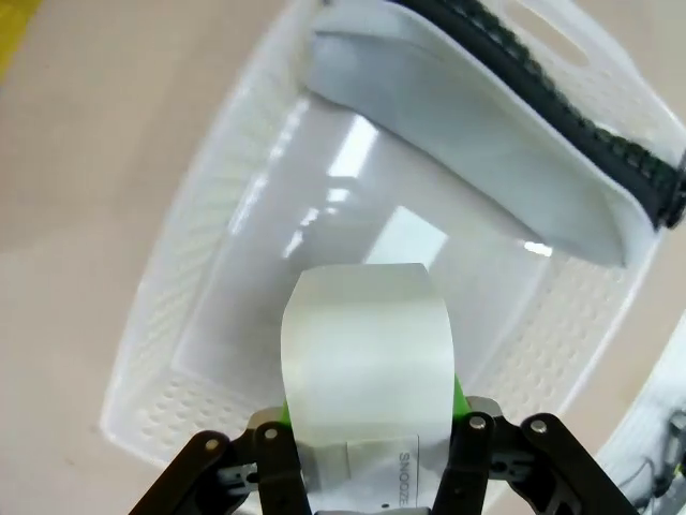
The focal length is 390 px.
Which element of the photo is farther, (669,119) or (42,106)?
(669,119)

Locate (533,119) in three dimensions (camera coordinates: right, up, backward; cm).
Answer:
(6.5, 5.6, -12.0)

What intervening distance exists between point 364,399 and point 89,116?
23.5 cm

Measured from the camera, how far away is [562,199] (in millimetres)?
162

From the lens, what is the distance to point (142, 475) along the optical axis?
247 mm

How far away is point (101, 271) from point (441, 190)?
0.717 feet

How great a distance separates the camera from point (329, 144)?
8.26 inches

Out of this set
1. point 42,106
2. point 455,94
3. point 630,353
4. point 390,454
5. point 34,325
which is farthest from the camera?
point 630,353

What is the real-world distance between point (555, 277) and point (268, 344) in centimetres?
19.6

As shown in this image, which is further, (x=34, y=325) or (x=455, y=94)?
(x=34, y=325)

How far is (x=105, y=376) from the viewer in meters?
0.227

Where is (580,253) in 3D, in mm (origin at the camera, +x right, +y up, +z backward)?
(123, 13, -183)

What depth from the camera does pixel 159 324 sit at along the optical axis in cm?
22.3

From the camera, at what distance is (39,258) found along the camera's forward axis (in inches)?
8.05

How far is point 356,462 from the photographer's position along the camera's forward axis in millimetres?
102

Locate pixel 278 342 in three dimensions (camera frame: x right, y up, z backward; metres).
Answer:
(-0.045, -0.041, -0.236)

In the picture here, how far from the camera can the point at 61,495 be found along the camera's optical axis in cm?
24.5

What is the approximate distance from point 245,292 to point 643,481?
79.6 centimetres

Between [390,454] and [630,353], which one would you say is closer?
[390,454]

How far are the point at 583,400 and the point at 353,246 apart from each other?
23.9cm

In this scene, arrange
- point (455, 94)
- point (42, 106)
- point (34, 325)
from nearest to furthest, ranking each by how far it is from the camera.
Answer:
point (455, 94), point (42, 106), point (34, 325)

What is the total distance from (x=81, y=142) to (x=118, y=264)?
84mm

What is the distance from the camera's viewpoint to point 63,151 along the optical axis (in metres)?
0.193
